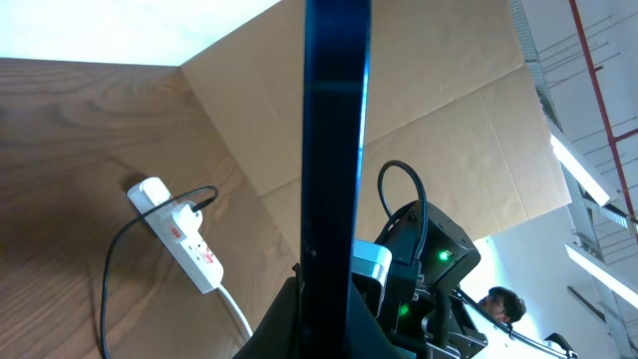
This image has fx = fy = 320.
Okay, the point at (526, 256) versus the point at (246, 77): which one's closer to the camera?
The point at (246, 77).
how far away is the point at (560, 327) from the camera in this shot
Approx. 399.4 cm.
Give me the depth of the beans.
Not in frame.
